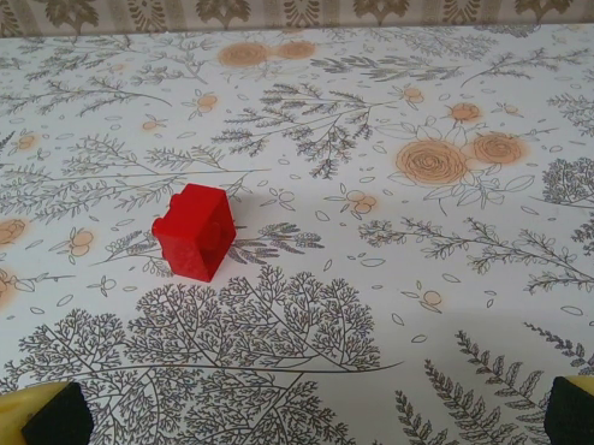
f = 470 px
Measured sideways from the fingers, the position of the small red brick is 50 mm left.
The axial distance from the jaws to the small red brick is 110 mm.
